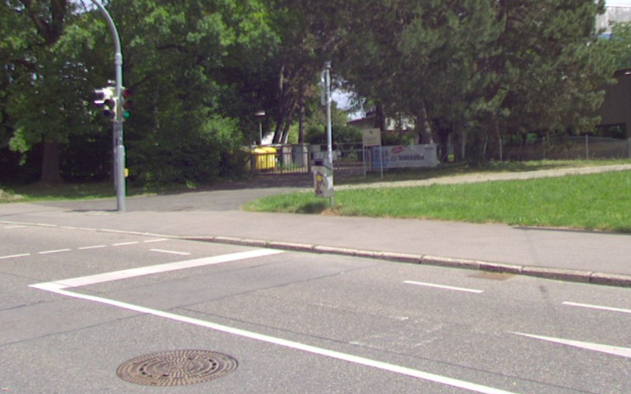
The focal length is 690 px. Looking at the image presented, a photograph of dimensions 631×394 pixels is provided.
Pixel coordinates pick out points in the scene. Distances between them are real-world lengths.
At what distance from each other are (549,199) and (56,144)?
2215 centimetres

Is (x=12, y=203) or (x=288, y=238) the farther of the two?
(x=12, y=203)

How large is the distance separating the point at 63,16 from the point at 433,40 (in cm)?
1592

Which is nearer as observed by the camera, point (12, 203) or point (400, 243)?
point (400, 243)

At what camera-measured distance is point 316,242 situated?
1165cm

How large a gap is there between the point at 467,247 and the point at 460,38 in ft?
49.4

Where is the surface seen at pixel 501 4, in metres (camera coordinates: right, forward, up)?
(7.94, 28.66, 7.97)

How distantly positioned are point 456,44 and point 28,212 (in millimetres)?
15196

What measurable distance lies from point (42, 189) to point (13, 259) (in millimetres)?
20108

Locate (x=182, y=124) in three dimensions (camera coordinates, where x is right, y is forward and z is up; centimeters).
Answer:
(-580, 2989, 308)

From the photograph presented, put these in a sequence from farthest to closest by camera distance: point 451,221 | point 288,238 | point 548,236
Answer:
point 451,221, point 288,238, point 548,236

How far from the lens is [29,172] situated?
3171 cm

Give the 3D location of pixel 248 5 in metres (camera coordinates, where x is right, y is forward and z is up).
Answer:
(-2.49, 24.99, 6.93)

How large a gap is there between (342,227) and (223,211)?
5.29 metres

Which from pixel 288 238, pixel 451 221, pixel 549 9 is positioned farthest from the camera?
pixel 549 9

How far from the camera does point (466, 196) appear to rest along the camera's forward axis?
1690 centimetres

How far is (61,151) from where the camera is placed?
31007 millimetres

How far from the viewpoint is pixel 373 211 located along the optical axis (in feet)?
48.3

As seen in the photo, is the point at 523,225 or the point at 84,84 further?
the point at 84,84

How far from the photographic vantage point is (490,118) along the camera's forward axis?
2985cm

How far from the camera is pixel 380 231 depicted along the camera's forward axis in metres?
12.6

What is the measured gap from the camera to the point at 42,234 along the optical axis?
14706 mm

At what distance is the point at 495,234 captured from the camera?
11.7 meters
